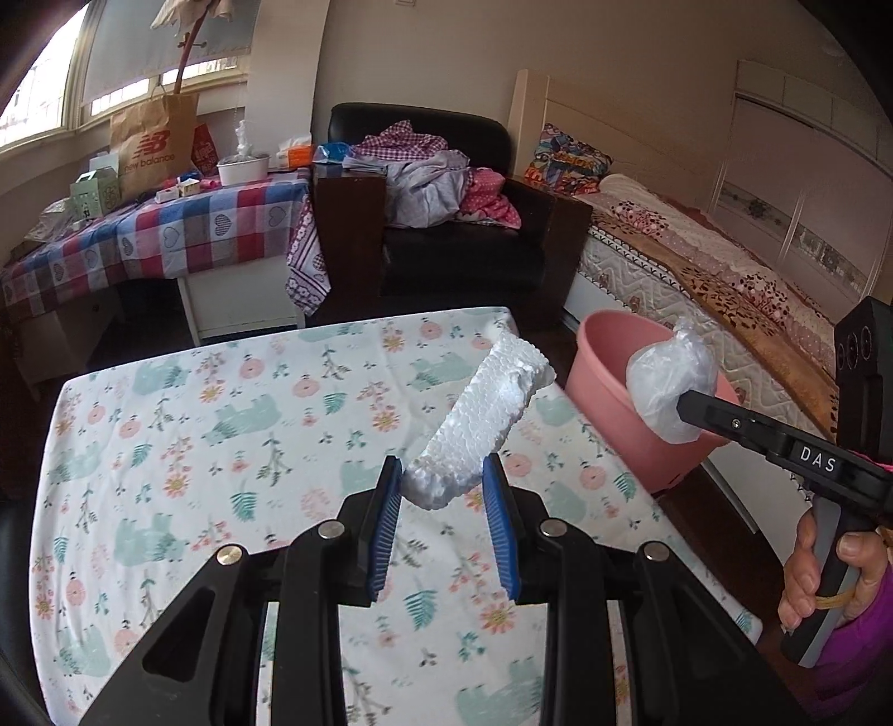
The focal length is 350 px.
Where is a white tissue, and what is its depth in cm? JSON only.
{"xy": [494, 399], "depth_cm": 15.1}
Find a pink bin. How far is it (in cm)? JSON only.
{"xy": [609, 336], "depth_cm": 41.2}
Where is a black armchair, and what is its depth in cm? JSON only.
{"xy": [383, 271], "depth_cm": 90.9}
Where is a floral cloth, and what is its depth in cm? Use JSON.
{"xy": [172, 457], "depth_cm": 19.7}
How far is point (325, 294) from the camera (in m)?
0.871
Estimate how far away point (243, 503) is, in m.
0.189
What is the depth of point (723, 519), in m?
0.737
